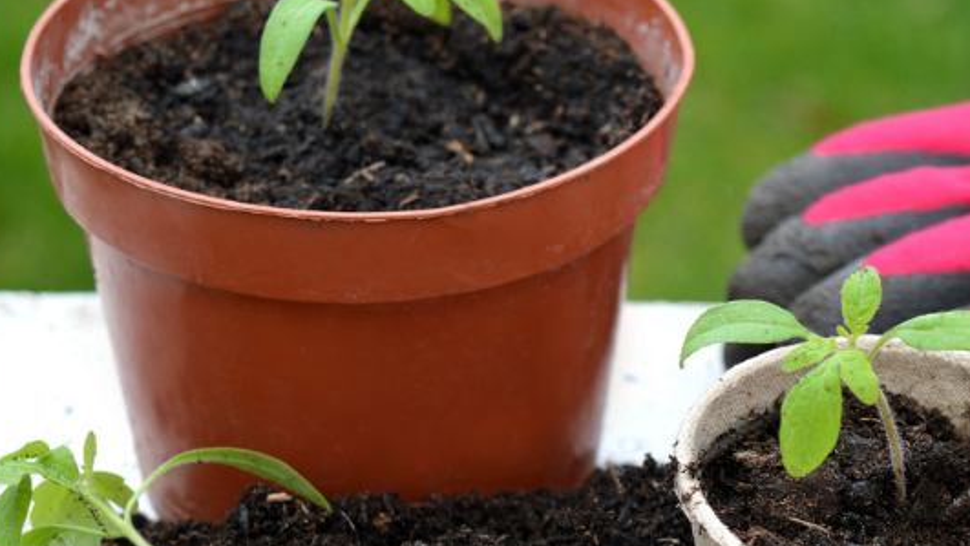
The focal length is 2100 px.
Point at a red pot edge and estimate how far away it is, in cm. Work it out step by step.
Position in the image: (355, 216)
Endpoints: (26, 95), (689, 73)
Size in pixels = √((689 - 26)² + (95 - 73)²) = 663 px
True size ≈ 13.1 cm
Depth = focal length · true size / size in pixels = 2100 · 13.1 / 663 = 41.5 cm
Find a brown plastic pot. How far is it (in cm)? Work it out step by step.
Position in the image: (357, 289)
Endpoints: (44, 147), (614, 333)
Size in pixels = √((614 - 44)² + (333 - 147)²) = 600 px
True size ≈ 11.8 cm
Depth = focal length · true size / size in pixels = 2100 · 11.8 / 600 = 41.3 cm
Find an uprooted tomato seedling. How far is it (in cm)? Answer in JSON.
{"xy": [79, 534], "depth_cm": 39.5}
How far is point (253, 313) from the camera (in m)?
0.399
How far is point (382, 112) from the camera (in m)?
0.438
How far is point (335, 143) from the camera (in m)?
0.427
